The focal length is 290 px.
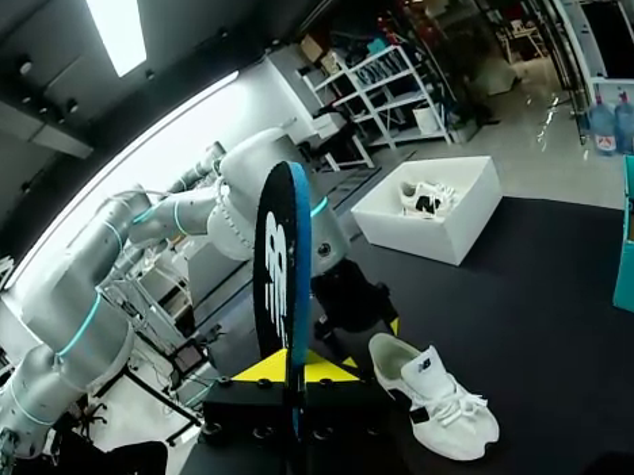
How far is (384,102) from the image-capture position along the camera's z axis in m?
4.16

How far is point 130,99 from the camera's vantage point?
3.57m

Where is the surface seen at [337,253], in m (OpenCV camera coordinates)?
(0.027, 0.020, 0.359)

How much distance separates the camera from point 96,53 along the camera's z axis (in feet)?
6.54

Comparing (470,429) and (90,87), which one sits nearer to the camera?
(470,429)

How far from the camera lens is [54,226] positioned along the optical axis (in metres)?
3.27

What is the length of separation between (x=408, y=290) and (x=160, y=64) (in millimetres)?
4870

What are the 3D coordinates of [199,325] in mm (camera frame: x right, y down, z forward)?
(-555, 420, 1230)

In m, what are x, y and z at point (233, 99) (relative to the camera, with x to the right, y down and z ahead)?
(-1.397, -2.403, 4.355)

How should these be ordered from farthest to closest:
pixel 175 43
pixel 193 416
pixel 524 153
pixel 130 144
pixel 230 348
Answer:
pixel 130 144
pixel 175 43
pixel 524 153
pixel 193 416
pixel 230 348

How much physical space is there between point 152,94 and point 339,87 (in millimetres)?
3220

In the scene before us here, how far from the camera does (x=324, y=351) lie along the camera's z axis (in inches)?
26.29

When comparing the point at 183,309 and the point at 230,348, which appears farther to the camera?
the point at 183,309

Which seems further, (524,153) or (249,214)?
(524,153)

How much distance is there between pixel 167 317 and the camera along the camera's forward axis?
1.94 meters

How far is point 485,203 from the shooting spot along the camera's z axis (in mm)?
676

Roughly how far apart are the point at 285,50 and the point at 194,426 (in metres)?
5.71

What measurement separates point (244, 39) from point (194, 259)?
422.6 cm

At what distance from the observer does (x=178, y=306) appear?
3.67 meters

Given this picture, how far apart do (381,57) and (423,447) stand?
3864 millimetres

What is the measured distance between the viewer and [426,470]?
0.31 m

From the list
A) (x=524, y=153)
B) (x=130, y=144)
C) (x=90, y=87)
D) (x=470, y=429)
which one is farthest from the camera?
(x=130, y=144)

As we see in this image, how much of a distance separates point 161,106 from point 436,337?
4.96 meters
